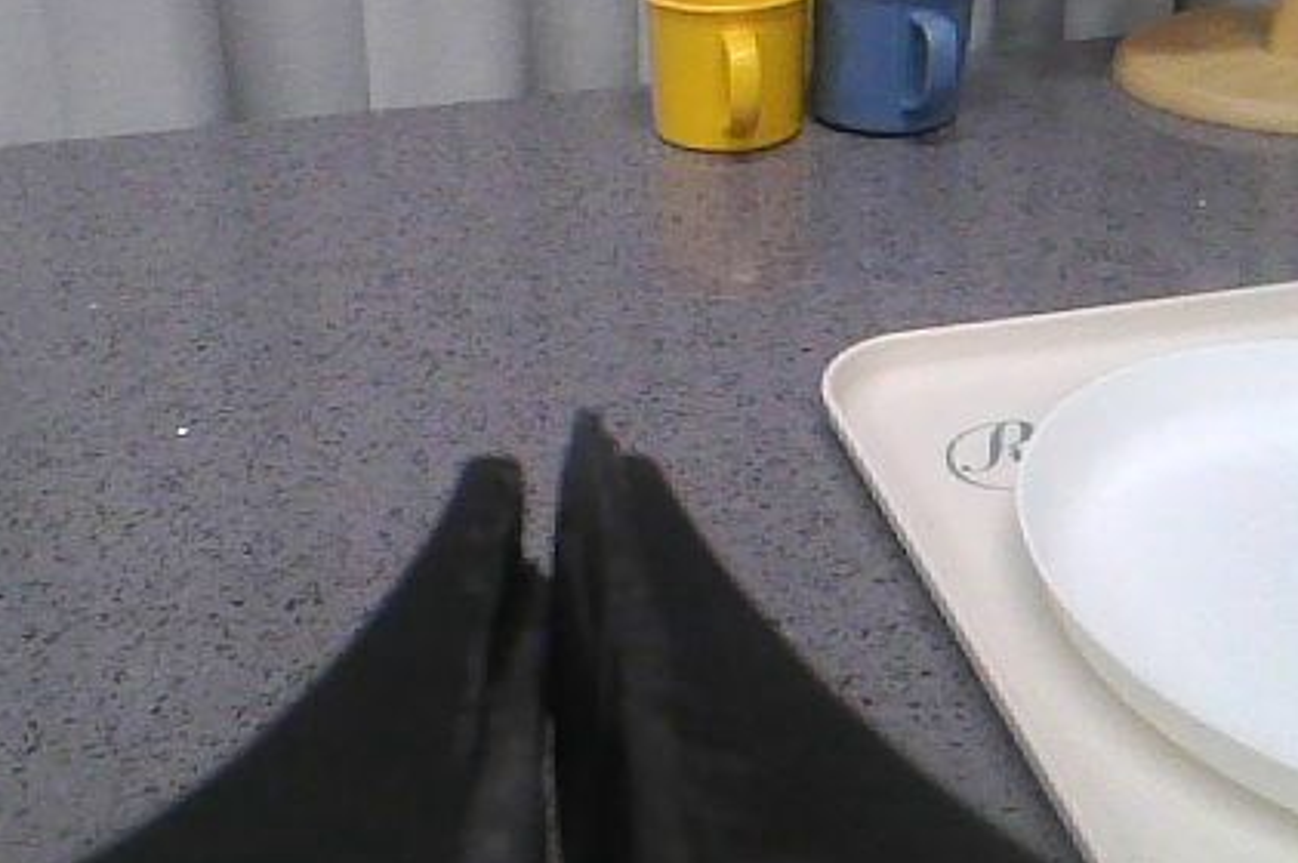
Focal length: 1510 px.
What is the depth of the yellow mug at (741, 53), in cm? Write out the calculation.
Physical span ≈ 6.6 cm
Endpoints: (652, 53), (806, 53)
Span in pixels = 806 - 652 = 154 px
Depth = focal length * physical span / span in pixels = 1510 * 6.6 / 154 = 64.7 cm
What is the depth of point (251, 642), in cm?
37.7
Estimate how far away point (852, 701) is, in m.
0.358
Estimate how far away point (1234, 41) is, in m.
0.722
